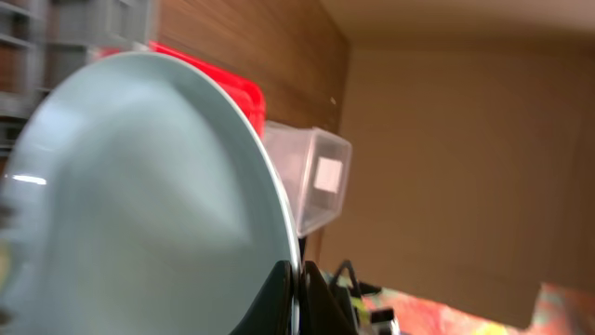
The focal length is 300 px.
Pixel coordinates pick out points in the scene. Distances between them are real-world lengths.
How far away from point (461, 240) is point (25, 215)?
0.974 metres

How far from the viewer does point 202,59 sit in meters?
0.355

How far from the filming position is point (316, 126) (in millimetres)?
791

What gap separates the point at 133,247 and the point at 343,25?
79.4cm

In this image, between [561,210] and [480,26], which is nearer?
[480,26]

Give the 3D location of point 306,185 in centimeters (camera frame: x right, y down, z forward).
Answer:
(1.3, 2.7, 47.6)

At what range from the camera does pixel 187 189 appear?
109 mm

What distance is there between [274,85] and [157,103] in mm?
439

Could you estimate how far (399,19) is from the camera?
27.39 inches

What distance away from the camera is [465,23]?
66.8 cm

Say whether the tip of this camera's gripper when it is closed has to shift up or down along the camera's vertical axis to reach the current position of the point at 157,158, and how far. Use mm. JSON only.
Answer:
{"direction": "up", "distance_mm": 37}

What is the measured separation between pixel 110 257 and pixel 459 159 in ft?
3.020

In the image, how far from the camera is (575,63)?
74.5 cm

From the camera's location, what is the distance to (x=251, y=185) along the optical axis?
96mm

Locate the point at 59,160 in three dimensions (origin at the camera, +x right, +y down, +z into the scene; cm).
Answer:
(-9.9, -0.3, 12.4)

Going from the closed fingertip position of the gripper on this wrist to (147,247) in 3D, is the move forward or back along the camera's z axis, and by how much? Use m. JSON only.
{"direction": "forward", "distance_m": 0.022}

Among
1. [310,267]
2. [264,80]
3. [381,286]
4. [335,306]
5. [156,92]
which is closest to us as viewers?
[335,306]

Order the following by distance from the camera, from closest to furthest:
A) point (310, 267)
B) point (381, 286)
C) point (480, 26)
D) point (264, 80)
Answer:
point (310, 267) < point (264, 80) < point (480, 26) < point (381, 286)

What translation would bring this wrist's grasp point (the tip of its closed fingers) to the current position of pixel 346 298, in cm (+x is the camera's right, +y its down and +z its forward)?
(7.4, 16.4, 36.2)

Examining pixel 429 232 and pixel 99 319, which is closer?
pixel 99 319

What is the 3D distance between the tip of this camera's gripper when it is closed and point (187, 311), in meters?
0.044

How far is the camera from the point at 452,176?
875mm

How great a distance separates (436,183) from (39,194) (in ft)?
3.043

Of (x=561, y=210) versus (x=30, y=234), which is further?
(x=561, y=210)

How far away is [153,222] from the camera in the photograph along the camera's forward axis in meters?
0.116

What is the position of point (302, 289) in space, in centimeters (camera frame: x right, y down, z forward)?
(0.1, 3.0, 7.4)

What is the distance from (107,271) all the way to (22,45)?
6.69 inches
